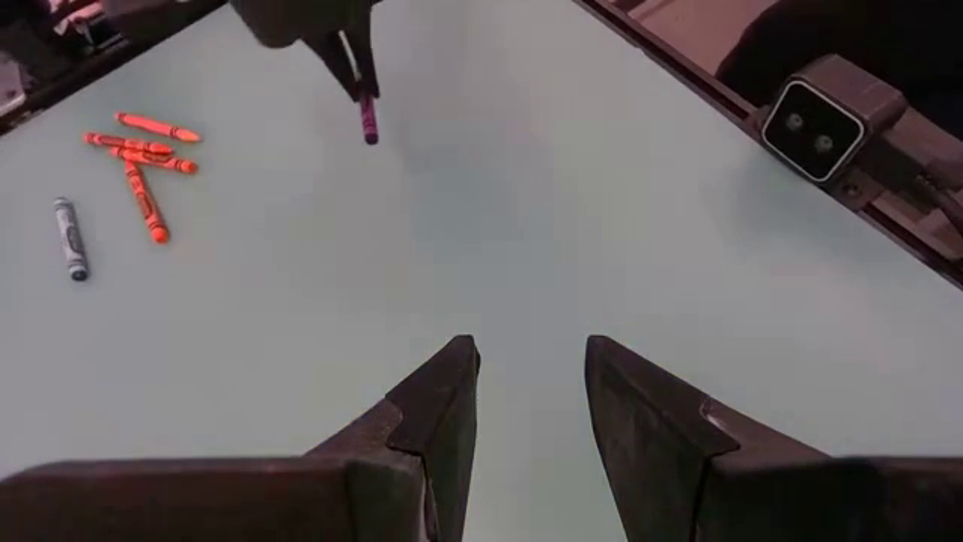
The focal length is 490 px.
### sideways offset the purple crayon seen at (369, 122) vs gripper
Left by 8.5 cm.

### The gripper tips — how far from the orange crayon seen at (136, 121)?
42.1 cm.

### The purple crayon seen at (369, 122): how far in front of the fingers, along the direction the hand points?
22.7 cm.

### From the wrist camera's point of view, how high or low is the purple crayon seen at (369, 122) relative to the gripper's aim?
Up by 4.1 cm.

